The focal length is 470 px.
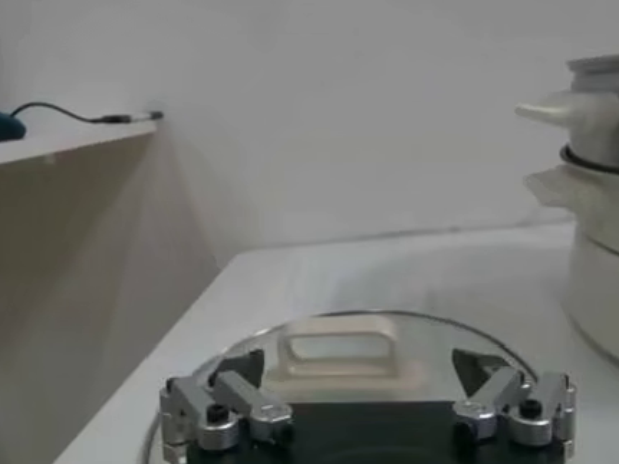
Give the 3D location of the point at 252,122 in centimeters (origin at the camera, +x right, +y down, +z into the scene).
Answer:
(-8.1, -15.4, 68.2)

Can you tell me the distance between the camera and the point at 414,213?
0.681m

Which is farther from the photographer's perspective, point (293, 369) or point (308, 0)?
point (308, 0)

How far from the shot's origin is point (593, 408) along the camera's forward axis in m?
0.294

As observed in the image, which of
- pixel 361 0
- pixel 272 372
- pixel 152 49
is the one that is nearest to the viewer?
pixel 272 372

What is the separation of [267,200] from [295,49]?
21.3cm

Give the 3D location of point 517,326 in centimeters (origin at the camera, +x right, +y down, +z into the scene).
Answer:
(18.5, 8.4, 40.6)

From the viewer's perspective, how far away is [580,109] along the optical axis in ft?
0.983

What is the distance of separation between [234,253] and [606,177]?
544 mm

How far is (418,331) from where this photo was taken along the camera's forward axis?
41.7cm

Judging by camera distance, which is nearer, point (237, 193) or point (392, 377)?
point (392, 377)

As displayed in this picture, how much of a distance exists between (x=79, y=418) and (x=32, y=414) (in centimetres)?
9.5

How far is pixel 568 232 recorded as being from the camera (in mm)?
610

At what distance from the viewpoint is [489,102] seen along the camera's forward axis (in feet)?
2.046

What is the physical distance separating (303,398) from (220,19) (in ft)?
1.737

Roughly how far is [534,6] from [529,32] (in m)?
0.030

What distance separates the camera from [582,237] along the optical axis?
360mm

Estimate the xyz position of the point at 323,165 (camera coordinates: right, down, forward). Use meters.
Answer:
(0.021, -0.094, 0.683)

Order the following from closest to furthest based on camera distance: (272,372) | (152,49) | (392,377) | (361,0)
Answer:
(392,377) → (272,372) → (361,0) → (152,49)

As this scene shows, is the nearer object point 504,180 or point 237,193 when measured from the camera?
point 504,180

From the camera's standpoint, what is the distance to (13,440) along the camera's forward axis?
0.923 meters

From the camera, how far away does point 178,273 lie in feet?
2.512

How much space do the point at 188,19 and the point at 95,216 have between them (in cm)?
33.2
